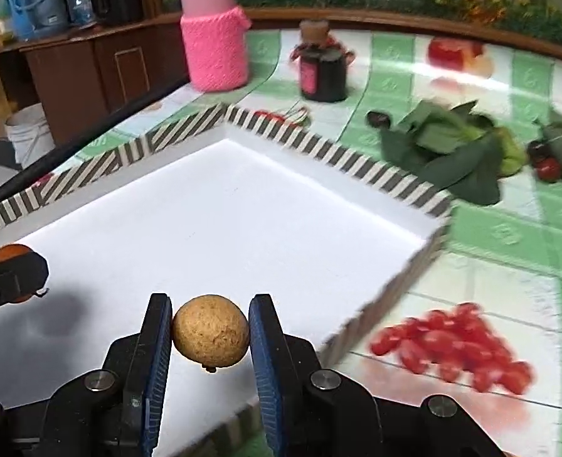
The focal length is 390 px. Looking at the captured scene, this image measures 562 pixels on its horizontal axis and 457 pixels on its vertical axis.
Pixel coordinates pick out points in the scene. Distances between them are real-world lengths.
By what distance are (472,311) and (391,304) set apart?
0.052 meters

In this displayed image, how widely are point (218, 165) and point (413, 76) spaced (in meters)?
0.306

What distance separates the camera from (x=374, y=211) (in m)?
0.266

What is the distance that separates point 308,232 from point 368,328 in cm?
8.3

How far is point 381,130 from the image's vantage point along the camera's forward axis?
1.075ft

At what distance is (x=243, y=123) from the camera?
0.325 m

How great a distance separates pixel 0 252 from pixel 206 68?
36.3cm

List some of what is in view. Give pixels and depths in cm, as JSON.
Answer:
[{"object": "fruit-patterned cloth", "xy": [514, 252], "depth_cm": 23.5}, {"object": "small round tan fruit", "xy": [211, 331], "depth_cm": 11.2}]

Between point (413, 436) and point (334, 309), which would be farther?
point (334, 309)

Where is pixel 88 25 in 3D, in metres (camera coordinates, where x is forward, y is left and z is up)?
(1.231, 0.726, 0.805)

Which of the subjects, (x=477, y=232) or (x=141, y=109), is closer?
(x=477, y=232)

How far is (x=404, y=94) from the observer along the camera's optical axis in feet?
1.477

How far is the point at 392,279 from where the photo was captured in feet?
0.584

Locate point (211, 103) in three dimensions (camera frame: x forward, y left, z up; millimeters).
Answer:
(447, 81, 152)

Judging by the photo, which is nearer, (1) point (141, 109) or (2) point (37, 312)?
(2) point (37, 312)

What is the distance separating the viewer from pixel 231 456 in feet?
0.475

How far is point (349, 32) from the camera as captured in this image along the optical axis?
0.479m

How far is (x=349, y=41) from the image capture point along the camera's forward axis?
1.588 ft
